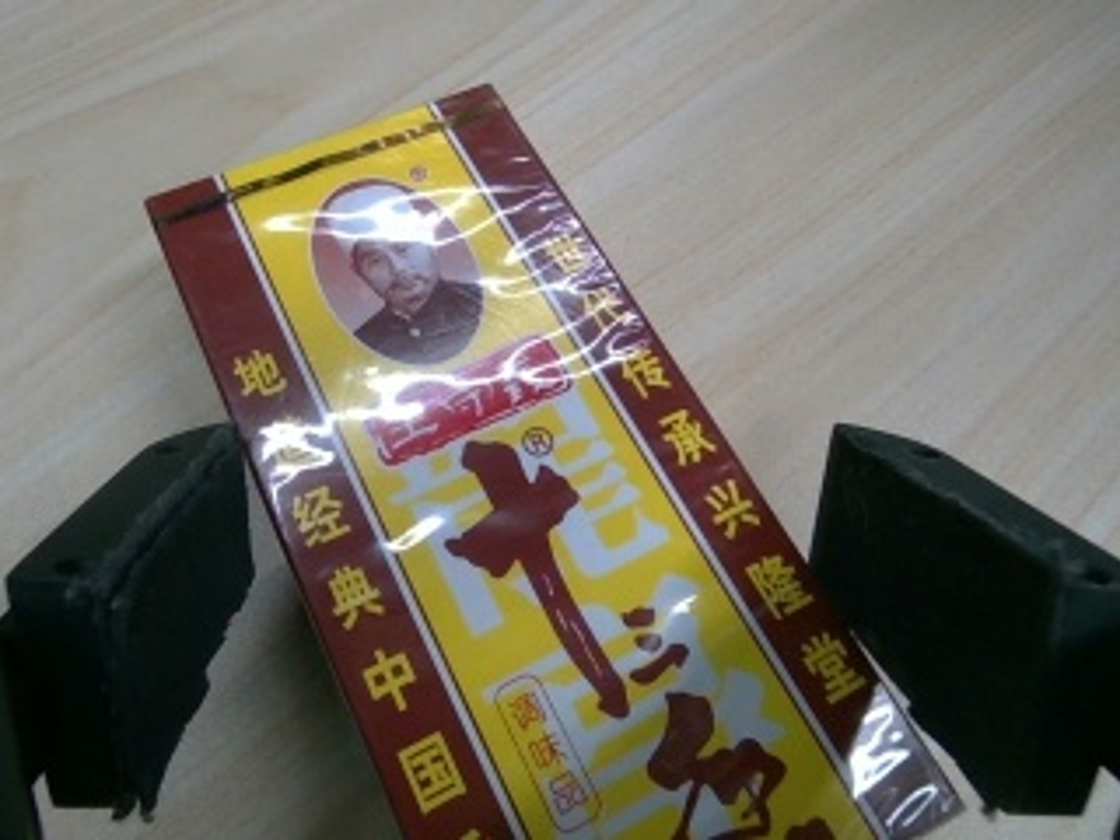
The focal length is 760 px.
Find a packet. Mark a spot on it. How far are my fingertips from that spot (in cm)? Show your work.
Where the fingertips would meet: at (530, 471), depth ≈ 11.4 cm
Packet: at (607, 677), depth ≈ 8.9 cm
Forward = object depth − fingertip depth = 8.9 − 11.4 = -2.5 cm
Right of the fingertips ≈ 0.7 cm
Down from the fingertips ≈ 2.3 cm
Straight-line distance = √(forward² + right² + down²) = √((-2.5)² + 0.7² + 2.3²) = 3.5 cm
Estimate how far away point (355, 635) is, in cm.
9.0
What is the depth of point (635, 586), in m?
0.094
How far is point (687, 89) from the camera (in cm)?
15.9
